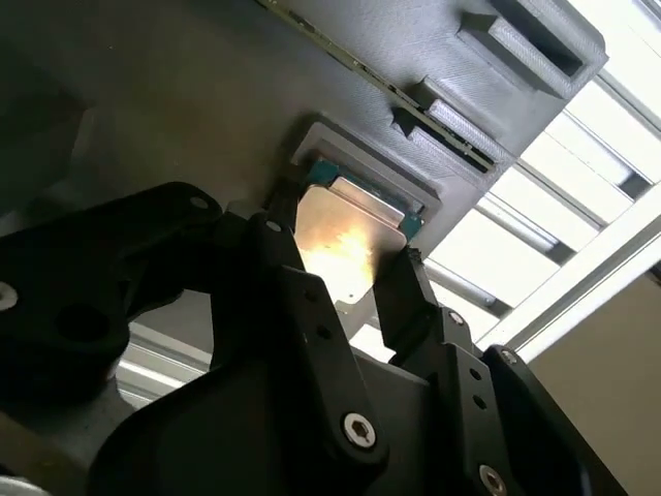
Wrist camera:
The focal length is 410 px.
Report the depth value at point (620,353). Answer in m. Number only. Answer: 0.381
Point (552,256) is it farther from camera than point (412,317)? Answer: yes
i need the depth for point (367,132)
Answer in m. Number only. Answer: 0.152
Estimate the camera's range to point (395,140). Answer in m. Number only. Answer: 0.153
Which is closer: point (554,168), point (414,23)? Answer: point (414,23)
